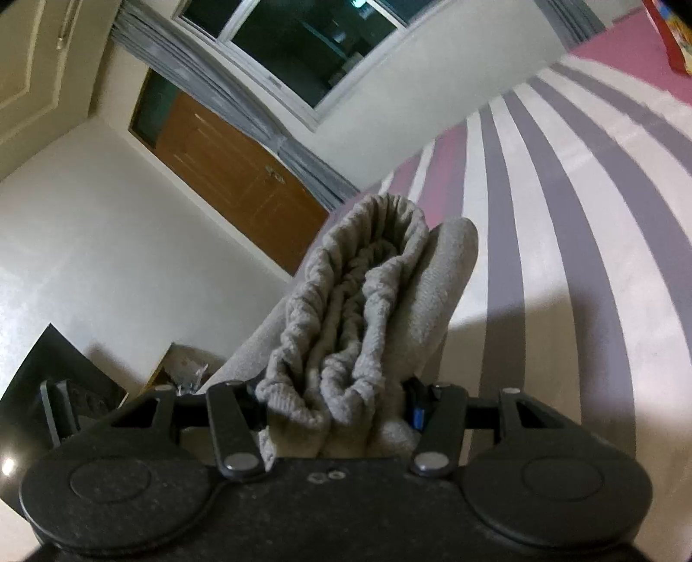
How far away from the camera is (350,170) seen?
79.11 inches

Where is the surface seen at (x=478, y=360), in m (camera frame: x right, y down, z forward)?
(0.146, 0.070, 0.313)

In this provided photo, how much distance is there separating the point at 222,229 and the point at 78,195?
138.0 centimetres

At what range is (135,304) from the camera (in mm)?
1993

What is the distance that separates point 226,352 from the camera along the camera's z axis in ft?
7.849

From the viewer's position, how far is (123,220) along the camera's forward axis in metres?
2.092

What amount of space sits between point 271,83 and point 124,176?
5.027ft

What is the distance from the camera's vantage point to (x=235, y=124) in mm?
1794

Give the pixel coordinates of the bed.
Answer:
(562, 260)

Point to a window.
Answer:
(312, 48)

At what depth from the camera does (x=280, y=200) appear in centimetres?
236.3

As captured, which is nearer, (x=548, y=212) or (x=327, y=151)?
(x=548, y=212)

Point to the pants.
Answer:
(359,298)

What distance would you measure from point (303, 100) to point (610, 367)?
2.155m

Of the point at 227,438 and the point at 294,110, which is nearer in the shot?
the point at 227,438

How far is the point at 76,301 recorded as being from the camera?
5.487ft

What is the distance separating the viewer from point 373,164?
1.930 m

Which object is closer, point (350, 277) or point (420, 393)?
point (420, 393)

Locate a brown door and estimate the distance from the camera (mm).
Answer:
(242,182), 2337 mm

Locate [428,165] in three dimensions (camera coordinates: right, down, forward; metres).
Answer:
(0.265, -0.391, 0.899)

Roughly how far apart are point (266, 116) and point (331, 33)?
0.693 metres
